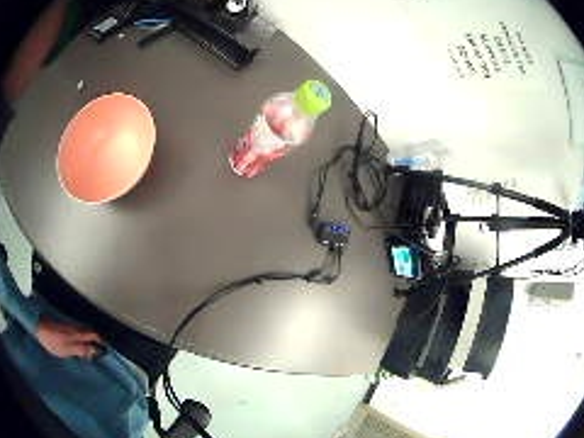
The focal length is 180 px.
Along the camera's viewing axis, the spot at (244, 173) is 31 cm out.
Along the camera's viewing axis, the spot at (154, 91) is 24 cm out.
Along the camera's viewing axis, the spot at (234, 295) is 30 cm out.
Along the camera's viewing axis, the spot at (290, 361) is 35 cm out.
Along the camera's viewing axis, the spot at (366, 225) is 50 cm out.
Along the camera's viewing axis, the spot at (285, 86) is 38 cm out.
